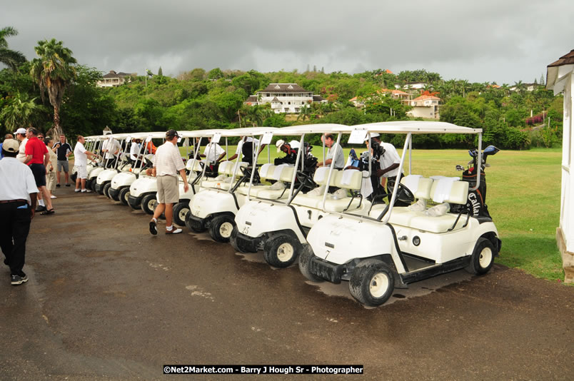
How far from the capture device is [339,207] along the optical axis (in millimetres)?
6809

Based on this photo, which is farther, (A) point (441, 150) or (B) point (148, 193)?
(A) point (441, 150)

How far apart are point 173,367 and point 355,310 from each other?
2.07 metres

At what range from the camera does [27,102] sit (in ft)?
131

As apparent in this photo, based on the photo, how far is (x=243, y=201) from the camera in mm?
8289

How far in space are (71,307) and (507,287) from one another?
5062mm

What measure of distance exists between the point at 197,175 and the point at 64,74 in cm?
3418

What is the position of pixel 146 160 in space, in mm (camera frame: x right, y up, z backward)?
(-3792, 820, -12742)

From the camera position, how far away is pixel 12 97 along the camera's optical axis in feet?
139

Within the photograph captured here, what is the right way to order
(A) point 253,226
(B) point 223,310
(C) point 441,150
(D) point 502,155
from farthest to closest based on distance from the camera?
(C) point 441,150 > (D) point 502,155 > (A) point 253,226 > (B) point 223,310

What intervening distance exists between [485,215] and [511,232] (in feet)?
9.20

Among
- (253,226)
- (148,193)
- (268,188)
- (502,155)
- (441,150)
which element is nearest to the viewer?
(253,226)

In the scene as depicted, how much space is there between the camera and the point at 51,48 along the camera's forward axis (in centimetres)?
3819

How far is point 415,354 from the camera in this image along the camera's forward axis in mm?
3977

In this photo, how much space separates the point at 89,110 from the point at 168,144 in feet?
139

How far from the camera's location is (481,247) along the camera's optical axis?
6027 mm

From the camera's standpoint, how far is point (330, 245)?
534 cm

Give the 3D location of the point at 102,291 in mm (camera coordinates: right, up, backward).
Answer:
(-2241, -1226, -5723)

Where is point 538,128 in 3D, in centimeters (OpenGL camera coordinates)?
(3861, 947, -7231)

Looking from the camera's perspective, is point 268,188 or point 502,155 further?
point 502,155

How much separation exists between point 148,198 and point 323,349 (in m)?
7.64

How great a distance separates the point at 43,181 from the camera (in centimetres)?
1028

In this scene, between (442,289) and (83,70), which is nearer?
(442,289)
